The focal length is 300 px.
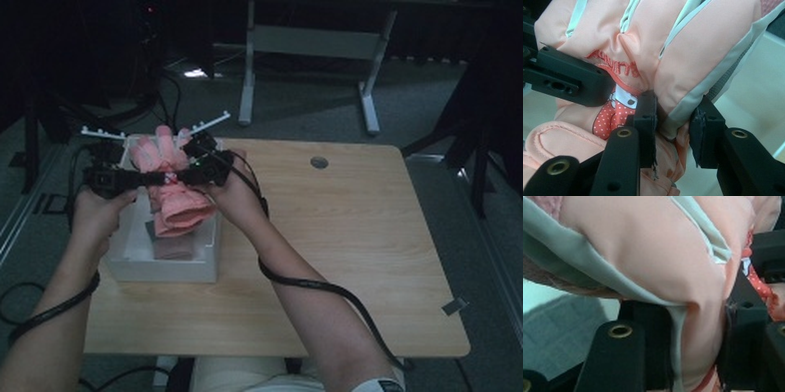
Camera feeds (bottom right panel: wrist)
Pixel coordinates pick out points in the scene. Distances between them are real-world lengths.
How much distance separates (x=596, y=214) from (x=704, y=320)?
1.57 inches

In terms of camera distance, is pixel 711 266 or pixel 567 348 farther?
pixel 567 348

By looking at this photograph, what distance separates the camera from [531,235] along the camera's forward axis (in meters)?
0.072

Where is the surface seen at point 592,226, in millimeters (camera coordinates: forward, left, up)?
(69, 15, 16)

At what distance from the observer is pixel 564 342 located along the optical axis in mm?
275

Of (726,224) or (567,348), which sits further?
(567,348)

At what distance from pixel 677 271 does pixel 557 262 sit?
3.2 cm

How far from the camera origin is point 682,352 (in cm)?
8.8

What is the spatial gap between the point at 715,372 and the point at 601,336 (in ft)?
0.126

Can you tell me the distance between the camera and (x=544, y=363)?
0.259m

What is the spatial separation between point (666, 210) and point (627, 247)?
0.53 inches

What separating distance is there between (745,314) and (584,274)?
0.044 m

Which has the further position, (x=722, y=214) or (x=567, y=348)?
(x=567, y=348)

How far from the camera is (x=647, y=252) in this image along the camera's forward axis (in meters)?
0.074

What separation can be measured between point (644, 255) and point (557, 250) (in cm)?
2.1

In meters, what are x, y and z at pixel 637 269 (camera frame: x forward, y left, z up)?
(0.075, 0.004, 0.006)

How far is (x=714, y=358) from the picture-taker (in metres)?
0.089

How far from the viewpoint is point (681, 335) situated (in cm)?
8.6

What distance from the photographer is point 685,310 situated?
82 millimetres

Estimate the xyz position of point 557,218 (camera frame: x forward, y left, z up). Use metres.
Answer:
(0.068, 0.022, 0.017)

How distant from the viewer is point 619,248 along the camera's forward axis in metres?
0.072
